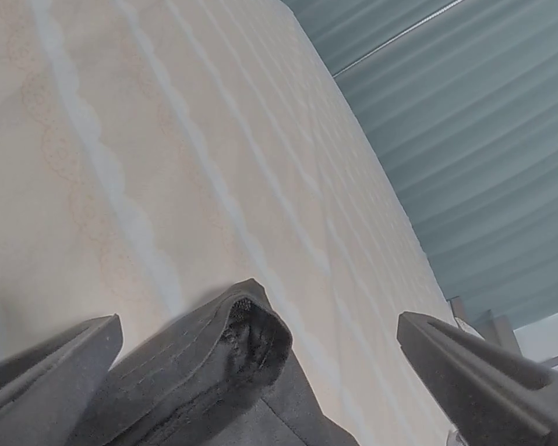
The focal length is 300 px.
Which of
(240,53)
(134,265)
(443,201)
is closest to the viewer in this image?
(134,265)

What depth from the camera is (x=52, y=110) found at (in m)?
0.11

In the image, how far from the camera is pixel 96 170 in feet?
0.41

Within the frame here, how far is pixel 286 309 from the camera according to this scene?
0.22m

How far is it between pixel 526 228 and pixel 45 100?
170.7 centimetres

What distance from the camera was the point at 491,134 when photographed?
1.12 m

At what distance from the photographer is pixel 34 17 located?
0.349 feet

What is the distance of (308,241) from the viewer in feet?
0.93

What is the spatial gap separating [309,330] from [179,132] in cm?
17.5

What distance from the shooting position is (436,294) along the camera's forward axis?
922mm

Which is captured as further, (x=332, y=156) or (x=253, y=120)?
(x=332, y=156)

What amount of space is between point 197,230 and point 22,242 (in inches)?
3.74

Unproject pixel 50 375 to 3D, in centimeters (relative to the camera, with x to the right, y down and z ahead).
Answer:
(-5.1, 3.8, 5.6)

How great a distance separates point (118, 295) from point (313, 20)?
142.0 centimetres

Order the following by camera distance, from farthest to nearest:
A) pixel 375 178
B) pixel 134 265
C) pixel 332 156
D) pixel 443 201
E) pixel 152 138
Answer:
pixel 443 201 > pixel 375 178 > pixel 332 156 > pixel 152 138 > pixel 134 265

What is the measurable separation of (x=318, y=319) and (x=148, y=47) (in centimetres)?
25.3

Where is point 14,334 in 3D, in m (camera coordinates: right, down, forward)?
(-0.085, 0.040, 0.076)

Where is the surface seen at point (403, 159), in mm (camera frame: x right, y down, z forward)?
(558, -272, 1275)

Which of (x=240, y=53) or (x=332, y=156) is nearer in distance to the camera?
(x=240, y=53)

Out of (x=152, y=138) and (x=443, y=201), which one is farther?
(x=443, y=201)

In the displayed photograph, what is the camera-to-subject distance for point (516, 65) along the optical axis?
970mm

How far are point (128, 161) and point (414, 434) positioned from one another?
43.4 cm

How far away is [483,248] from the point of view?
1.33 metres
